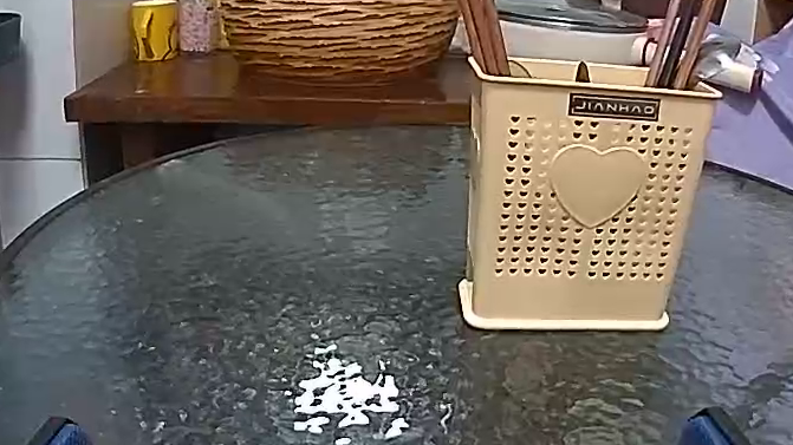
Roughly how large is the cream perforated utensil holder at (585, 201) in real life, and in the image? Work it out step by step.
Real size ≈ 16.7 cm
Opposite edges: (580, 330), (596, 64)
Apparent size = √((596 − 580)² + (330 − 64)²) = 266 px
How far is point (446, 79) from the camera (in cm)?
112.1
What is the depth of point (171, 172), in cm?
68.9
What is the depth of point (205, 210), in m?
0.601
